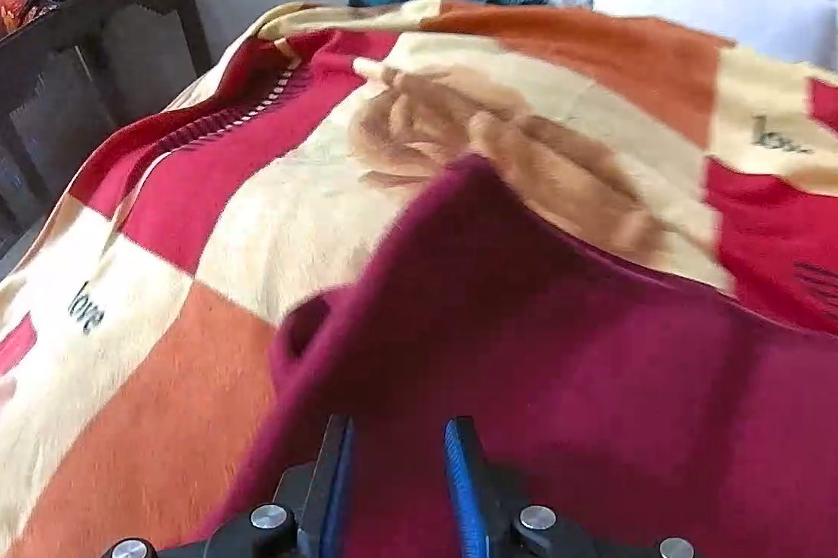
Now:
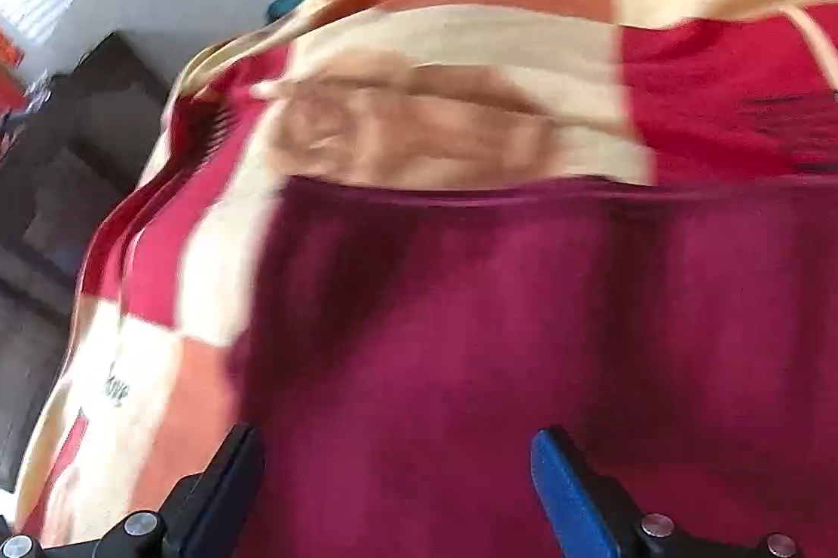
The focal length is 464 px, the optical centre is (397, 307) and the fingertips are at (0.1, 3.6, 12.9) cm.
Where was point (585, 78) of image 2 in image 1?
[685, 193]
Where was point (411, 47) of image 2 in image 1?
[530, 94]
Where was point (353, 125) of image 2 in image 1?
[459, 141]
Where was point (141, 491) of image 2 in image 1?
[93, 433]
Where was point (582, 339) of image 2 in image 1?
[687, 421]
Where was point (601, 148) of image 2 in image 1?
[694, 260]
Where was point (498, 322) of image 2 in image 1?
[621, 386]
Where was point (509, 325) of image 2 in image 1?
[626, 392]
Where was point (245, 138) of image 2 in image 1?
[326, 105]
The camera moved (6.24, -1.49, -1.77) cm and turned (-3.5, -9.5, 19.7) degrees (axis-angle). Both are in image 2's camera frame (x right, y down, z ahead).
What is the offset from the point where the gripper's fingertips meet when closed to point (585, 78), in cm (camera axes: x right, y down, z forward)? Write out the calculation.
Same point in image 1: (685, 193)
Lens distortion: too large to triangulate
Depth ≈ 20.1 cm
Right of the camera ≈ 9.6 cm
Down from the camera ≈ -11.7 cm
From the fingertips = (right, down, depth) - fingertips = (9.6, -11.7, 20.1) - (0.1, 3.6, 12.9) = (9.5, -15.3, 7.2) cm
Between the fingers? no
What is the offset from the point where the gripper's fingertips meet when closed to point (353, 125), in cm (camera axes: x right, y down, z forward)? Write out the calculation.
Same point in image 1: (459, 141)
Lens distortion: small
Without the rotation = (459, 141) rotated by (3.5, 9.5, -19.7) degrees = (472, 78)
Shift in x = 472 - 353 = 119 px
Pixels from centre = 472 - 397 = 75 px
Depth = (focal length * move right - pixels from centre * move ahead) / shift = (464 * 6.24 - 75 * (-1.77)) / 119 = (2895.36 - (-132.75)) / 119 = 3028.11 / 119 = 25.4 cm
Right of the camera ≈ -2.6 cm
Down from the camera ≈ -10.6 cm
From the fingertips = (right, down, depth) - fingertips = (-2.6, -10.6, 25.4) - (0.1, 3.6, 12.9) = (-2.7, -14.2, 12.5) cm
Between the fingers? no
